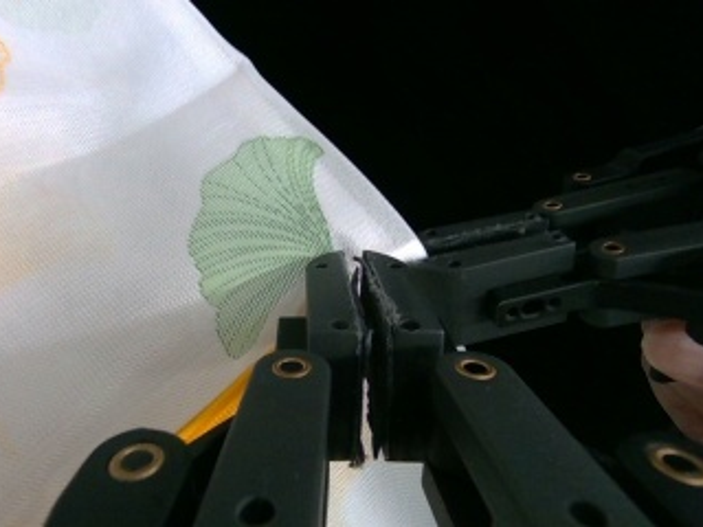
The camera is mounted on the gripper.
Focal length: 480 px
Measured from the camera, the closer of pixel <458, 440> and pixel <86, 141> is pixel <458, 440>.
The distance between the lens and pixel <686, 407> is 6.6 in.
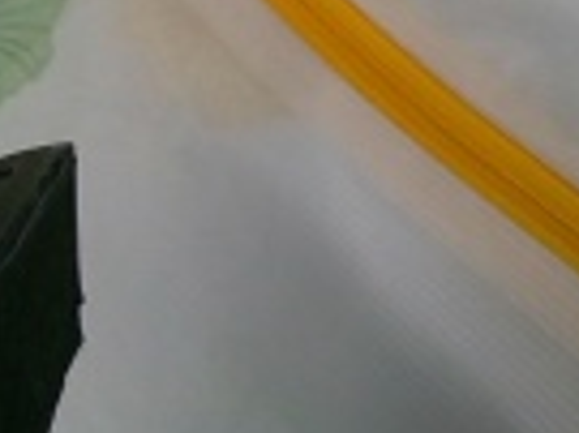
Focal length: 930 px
The distance between the lens and pixel <100, 10> is 6.5 in.
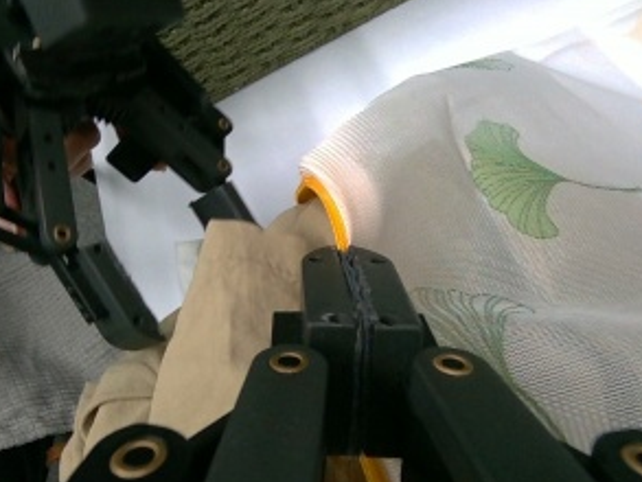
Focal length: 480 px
The distance between the lens and pixel <93, 99> is 6.4 in.
